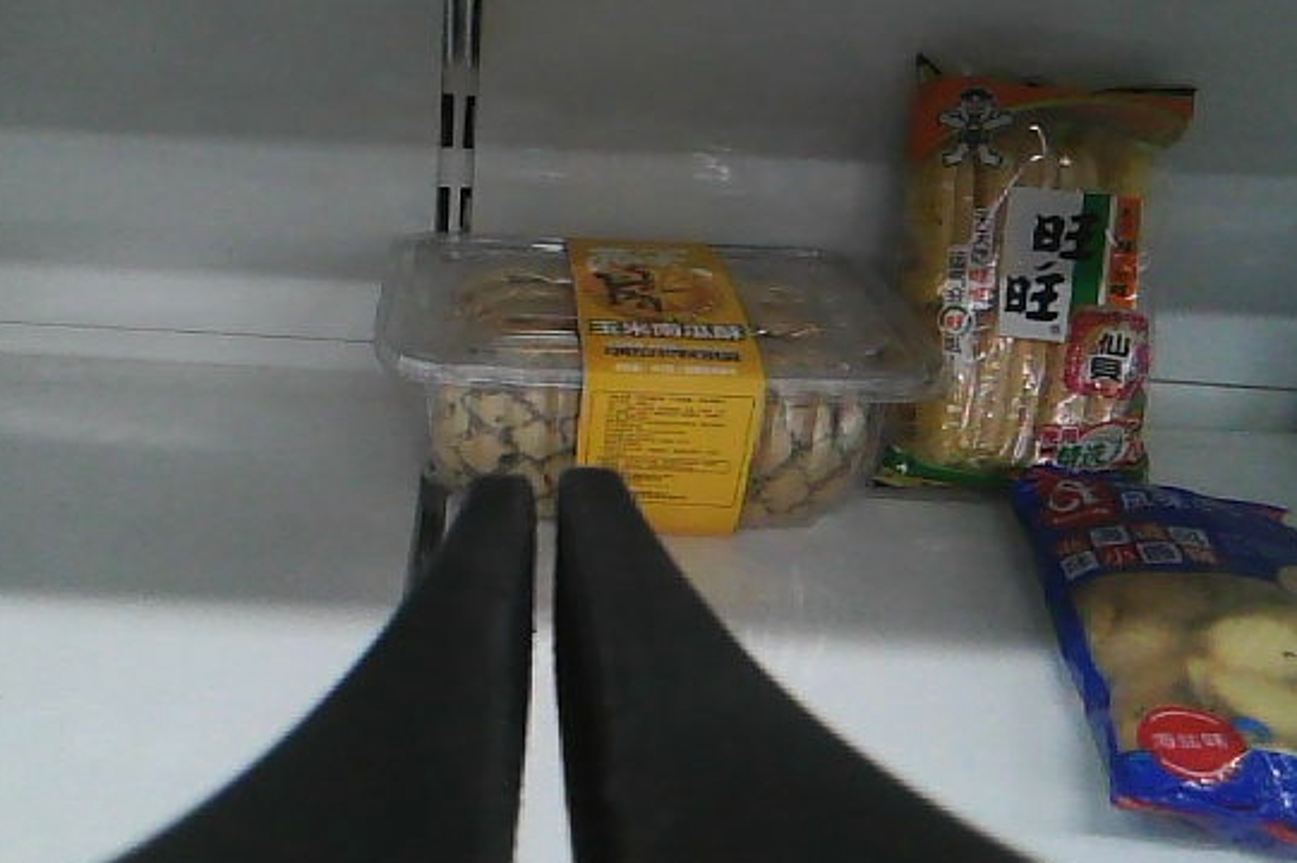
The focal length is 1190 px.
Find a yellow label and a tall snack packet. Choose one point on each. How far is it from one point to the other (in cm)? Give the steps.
Yellow label: at (660, 375), depth ≈ 47.0 cm
Tall snack packet: at (1029, 293), depth ≈ 55.4 cm
Gap across the image ≈ 18.2 cm
Depth gap = 55.4 − 47.0 = 8.4 cm
Distance = √(gap across the image² + depth gap²) = √(18.2² + 8.4²) = 20.0 cm
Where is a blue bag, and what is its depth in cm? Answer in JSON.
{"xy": [1173, 648], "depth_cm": 41.2}
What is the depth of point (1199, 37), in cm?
57.9
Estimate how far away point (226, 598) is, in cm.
46.9
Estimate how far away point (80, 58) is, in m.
0.596
